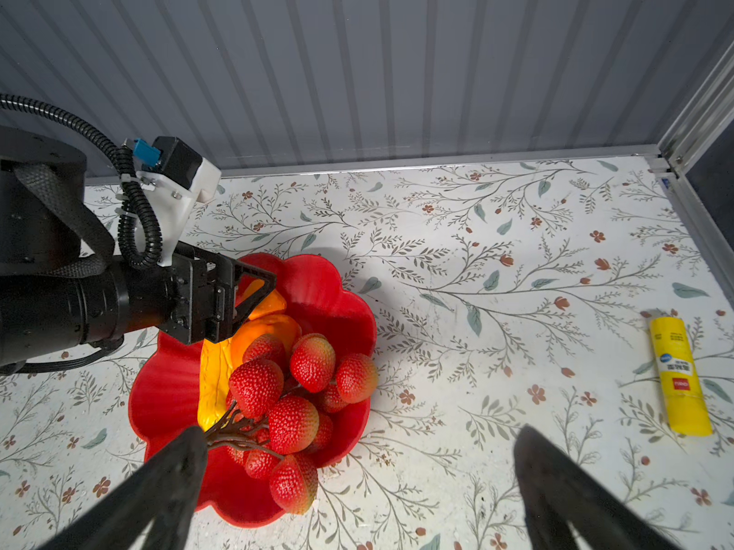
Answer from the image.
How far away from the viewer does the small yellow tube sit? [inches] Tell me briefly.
11.2 in, roughly.
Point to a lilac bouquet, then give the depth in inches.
The camera can't see the lilac bouquet from here.
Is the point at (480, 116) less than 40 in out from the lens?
yes
